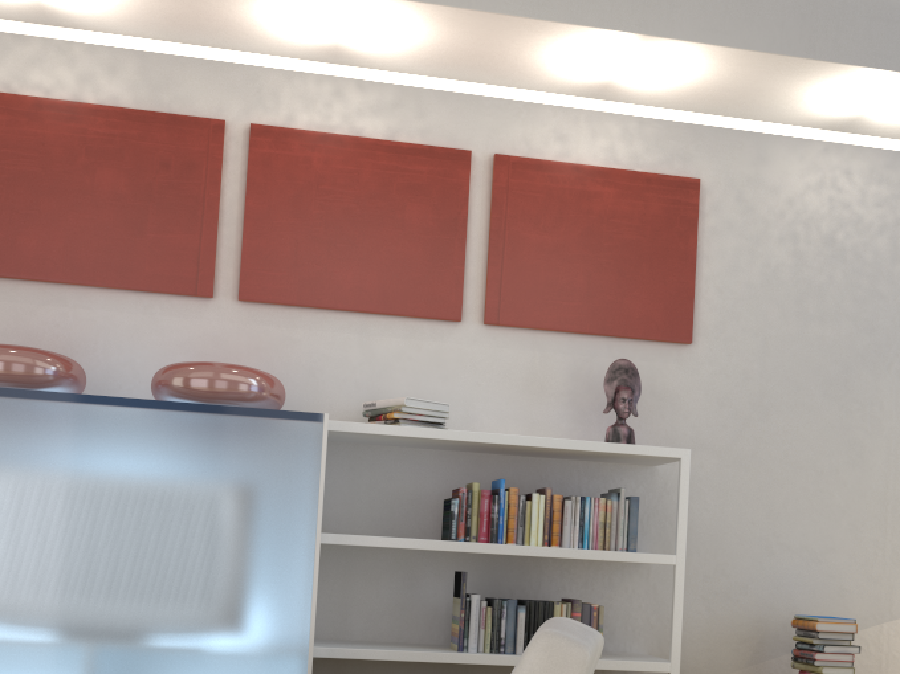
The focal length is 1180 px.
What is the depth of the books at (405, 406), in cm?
511.8
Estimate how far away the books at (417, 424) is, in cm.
511.4
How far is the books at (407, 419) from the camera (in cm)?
509.8
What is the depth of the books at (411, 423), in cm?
511.9
